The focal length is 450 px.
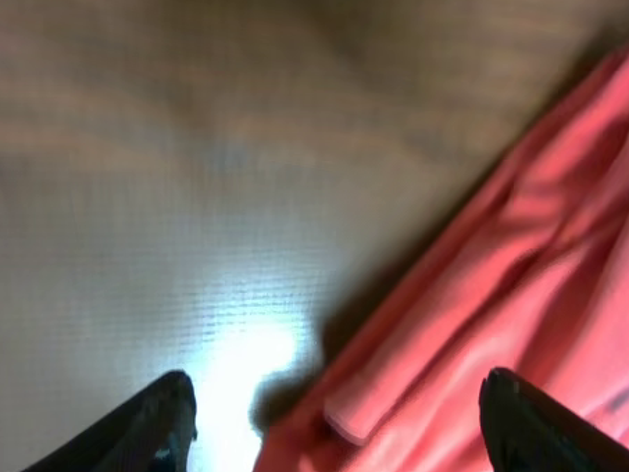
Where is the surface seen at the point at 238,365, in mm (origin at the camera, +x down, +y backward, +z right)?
(55, -192, -32)

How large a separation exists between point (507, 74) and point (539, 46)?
0.058 feet

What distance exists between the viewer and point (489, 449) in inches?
3.51

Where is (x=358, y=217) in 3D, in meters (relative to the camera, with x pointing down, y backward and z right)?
(-0.008, -0.184, 0.018)

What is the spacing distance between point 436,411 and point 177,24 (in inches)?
7.23

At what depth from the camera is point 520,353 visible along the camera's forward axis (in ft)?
0.648

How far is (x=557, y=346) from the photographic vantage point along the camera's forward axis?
197 mm

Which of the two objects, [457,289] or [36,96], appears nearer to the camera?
[36,96]

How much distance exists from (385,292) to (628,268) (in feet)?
0.354

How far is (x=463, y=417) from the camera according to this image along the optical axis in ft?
0.649

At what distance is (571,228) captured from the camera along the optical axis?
0.193 meters

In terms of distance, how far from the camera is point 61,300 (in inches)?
6.80

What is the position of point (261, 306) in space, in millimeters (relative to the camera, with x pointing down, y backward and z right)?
(29, -187, -21)

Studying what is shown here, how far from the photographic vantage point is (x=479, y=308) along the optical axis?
0.193 m

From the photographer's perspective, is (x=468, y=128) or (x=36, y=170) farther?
(x=468, y=128)

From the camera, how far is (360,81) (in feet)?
0.560

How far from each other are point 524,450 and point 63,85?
16.9 centimetres

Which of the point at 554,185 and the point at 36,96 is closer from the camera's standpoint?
the point at 36,96

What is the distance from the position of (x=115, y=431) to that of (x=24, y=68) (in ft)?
0.445

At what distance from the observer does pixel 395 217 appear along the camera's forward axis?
0.187m
